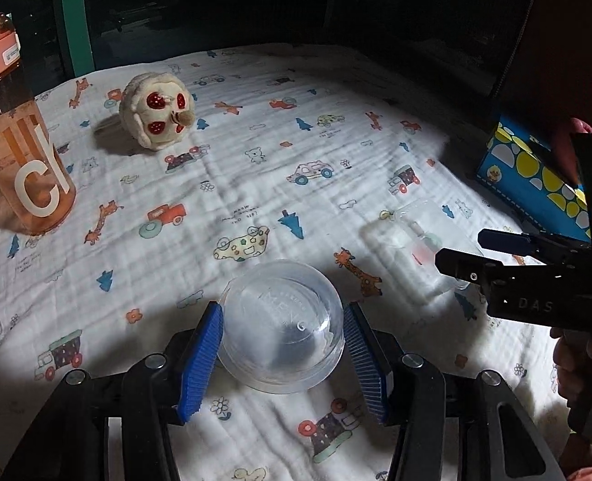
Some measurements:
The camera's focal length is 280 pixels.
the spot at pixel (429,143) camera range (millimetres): 366
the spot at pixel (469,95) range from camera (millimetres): 492
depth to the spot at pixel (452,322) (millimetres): 204
